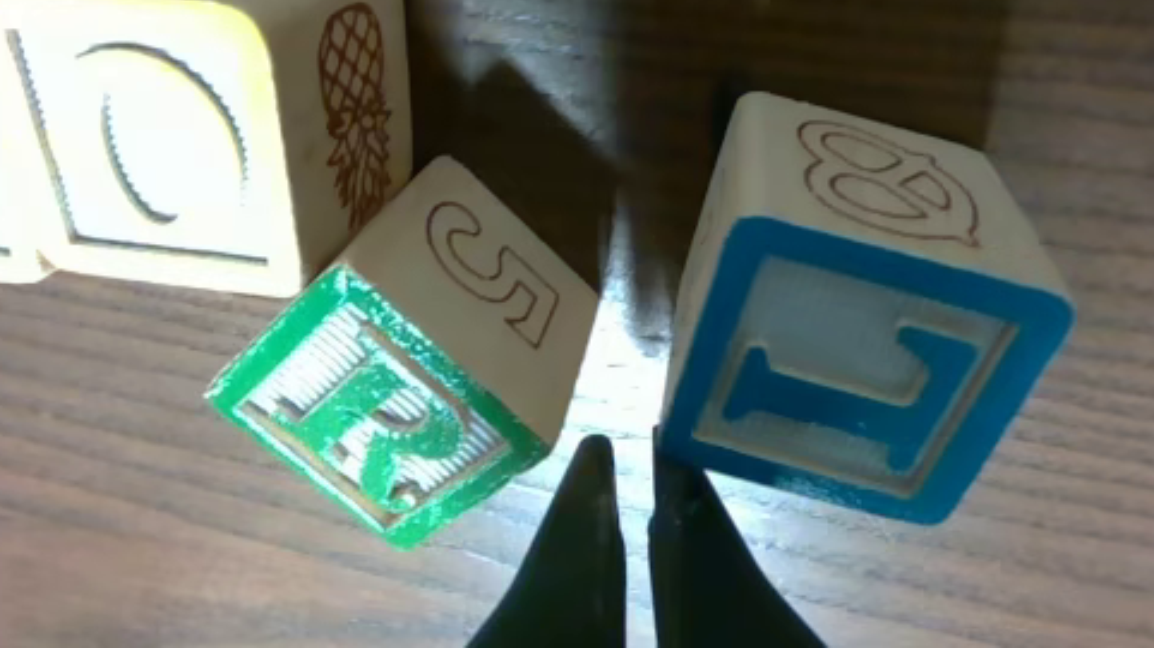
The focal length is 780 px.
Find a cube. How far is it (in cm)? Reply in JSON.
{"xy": [874, 315], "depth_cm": 6.7}
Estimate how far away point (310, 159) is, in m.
0.076
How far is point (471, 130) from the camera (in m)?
0.100
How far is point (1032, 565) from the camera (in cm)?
11.6
